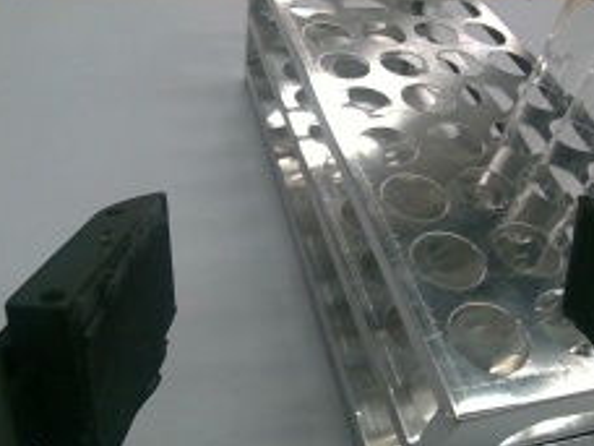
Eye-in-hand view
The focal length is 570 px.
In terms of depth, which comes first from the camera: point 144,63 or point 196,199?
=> point 196,199
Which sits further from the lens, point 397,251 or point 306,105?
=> point 306,105
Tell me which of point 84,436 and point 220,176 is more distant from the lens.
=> point 220,176
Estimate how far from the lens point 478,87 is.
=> approximately 20.5 cm
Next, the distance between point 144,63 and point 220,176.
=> approximately 10.6 cm
